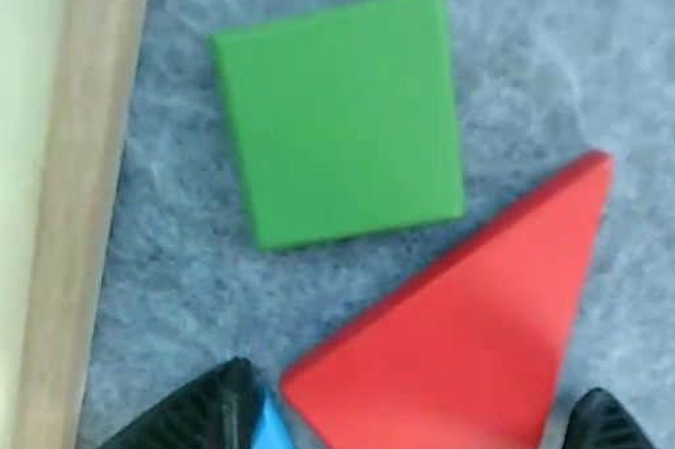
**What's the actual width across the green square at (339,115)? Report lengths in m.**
Approximately 0.034 meters.

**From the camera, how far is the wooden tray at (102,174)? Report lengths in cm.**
That's 9.6 centimeters.

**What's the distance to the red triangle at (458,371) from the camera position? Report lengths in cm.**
About 10.4 centimeters from the camera.

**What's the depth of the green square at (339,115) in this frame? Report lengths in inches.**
3.6 inches, roughly.

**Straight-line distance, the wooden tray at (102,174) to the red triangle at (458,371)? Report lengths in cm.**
It comes to 6.9 centimeters.

